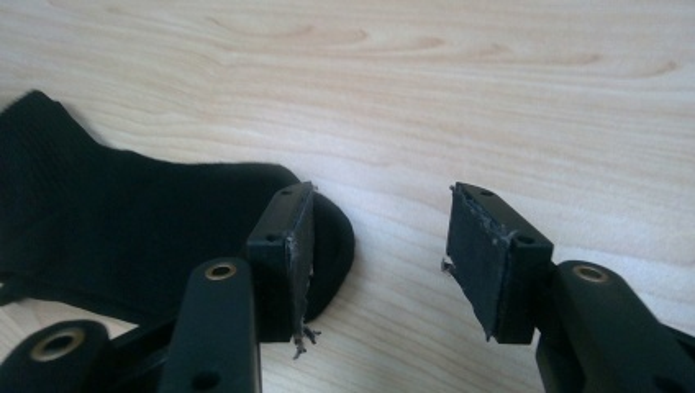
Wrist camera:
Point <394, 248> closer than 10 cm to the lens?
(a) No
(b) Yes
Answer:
a
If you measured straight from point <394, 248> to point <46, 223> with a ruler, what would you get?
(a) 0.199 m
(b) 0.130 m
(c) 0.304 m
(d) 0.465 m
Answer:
a
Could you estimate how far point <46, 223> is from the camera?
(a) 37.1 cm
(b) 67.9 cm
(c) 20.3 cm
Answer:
c
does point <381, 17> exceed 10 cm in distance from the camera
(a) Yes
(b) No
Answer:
a
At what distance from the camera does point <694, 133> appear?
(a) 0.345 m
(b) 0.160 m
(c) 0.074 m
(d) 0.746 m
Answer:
b
